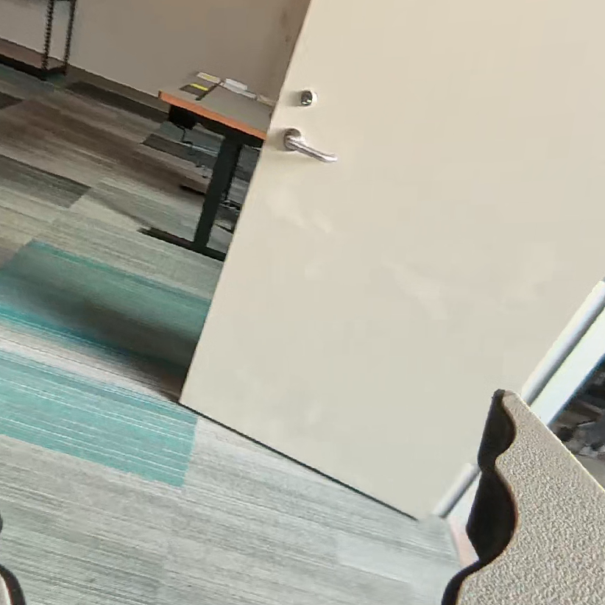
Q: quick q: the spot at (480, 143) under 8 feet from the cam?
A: Yes
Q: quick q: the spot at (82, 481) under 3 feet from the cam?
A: No
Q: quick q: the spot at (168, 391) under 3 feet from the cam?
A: No
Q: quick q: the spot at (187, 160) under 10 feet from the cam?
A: No
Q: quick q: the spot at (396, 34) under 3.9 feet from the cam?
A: No
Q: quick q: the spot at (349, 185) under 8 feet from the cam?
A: Yes
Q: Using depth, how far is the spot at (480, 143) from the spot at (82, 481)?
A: 4.3 feet
